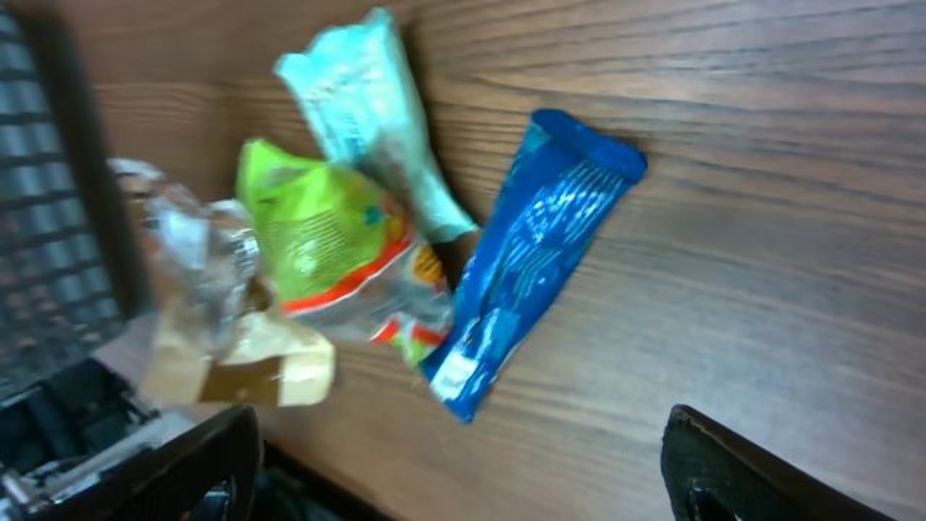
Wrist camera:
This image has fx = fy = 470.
Question: Could you work out how far sideways the hand must move to line up with the blue packet at (x=528, y=275)?
Answer: Right 0.031 meters

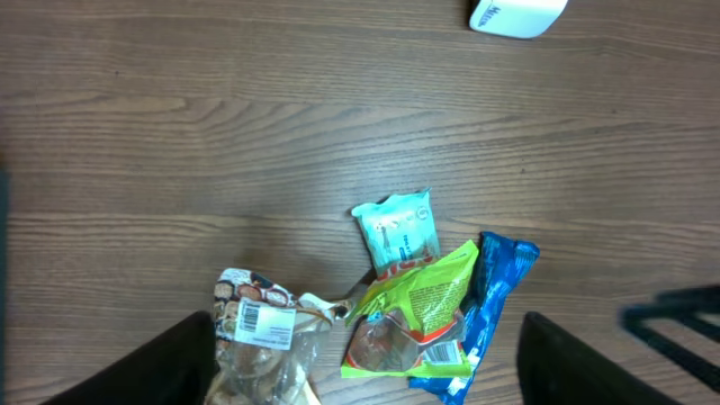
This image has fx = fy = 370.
Question: Could you work out how far sideways the hand must move to line up with the green packet?
Answer: Right 0.048 meters

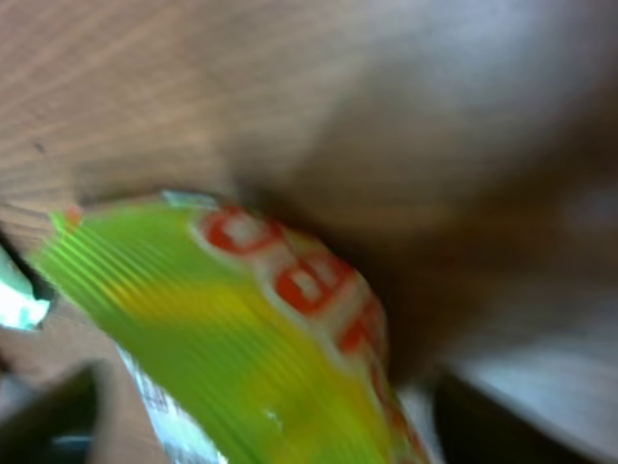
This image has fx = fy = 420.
Question: Could you work out how far sideways the hand must move to line up with the green packet at (x=241, y=321)?
Answer: Left 0.004 meters

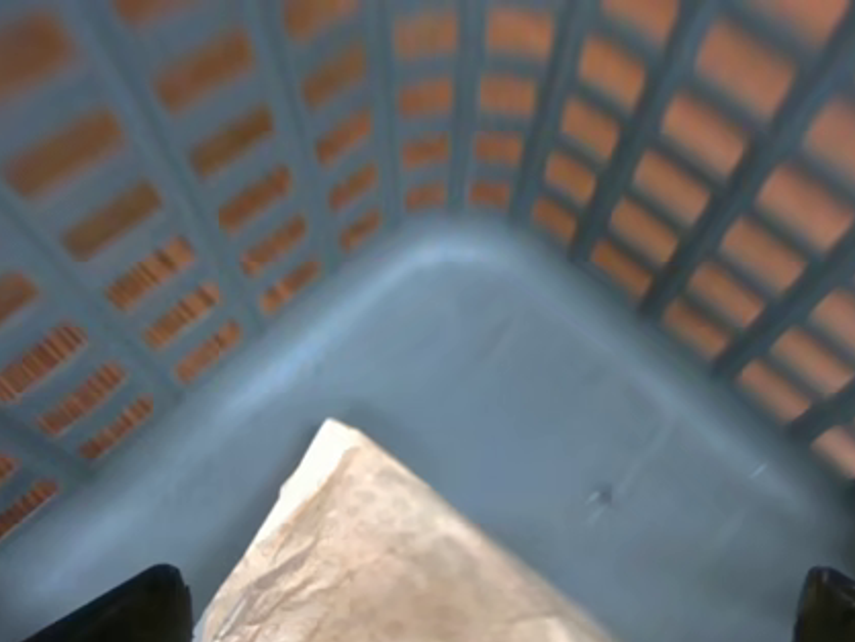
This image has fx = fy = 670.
Question: Could you work out how far sideways the hand must move to line up with the crinkled tan packet at (x=420, y=593)?
Answer: Left 0.020 meters

